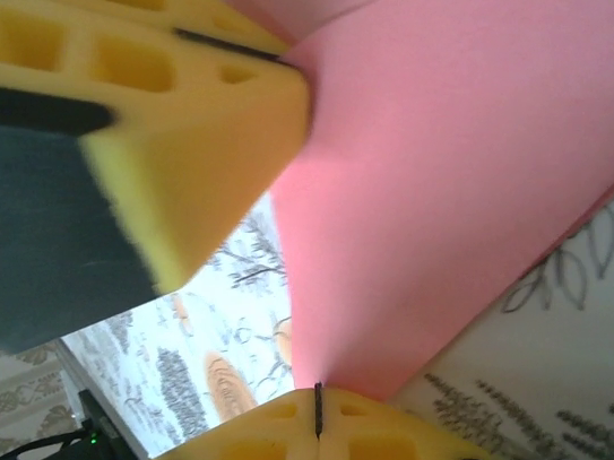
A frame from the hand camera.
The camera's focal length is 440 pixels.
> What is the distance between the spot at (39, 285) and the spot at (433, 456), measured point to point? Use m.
0.06 m.
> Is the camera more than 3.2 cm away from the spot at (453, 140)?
Yes.
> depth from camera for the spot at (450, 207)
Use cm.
6 cm.
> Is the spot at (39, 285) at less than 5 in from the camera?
Yes.
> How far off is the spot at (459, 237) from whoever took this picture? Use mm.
65 mm.
